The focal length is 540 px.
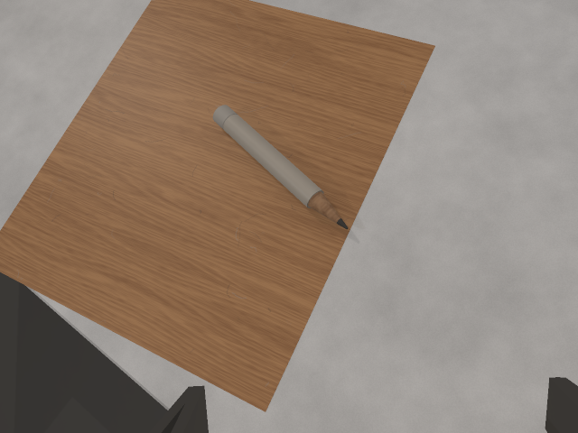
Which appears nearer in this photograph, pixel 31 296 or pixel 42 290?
pixel 42 290

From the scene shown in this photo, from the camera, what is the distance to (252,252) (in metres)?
0.401

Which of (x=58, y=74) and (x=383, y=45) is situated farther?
(x=58, y=74)

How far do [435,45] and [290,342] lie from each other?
26.1 cm

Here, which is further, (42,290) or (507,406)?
(42,290)

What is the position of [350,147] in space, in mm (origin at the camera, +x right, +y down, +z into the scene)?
(48, -53, 415)

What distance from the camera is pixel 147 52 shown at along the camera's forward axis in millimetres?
498

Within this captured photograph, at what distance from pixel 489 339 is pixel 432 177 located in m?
0.121

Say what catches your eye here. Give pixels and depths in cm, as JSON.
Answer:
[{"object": "marker", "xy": [275, 163], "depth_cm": 40.5}]

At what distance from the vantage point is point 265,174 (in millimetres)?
423

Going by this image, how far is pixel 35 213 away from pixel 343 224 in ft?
0.861

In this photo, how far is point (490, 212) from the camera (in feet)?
1.219

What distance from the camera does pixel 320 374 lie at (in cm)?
35.8

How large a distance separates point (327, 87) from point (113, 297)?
236 millimetres

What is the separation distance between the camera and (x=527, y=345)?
1.099 ft

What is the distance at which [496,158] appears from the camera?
15.16 inches

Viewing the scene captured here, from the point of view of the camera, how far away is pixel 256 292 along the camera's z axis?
38.9 cm

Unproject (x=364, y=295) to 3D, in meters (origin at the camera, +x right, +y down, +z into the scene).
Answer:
(0.052, 0.055, 0.370)
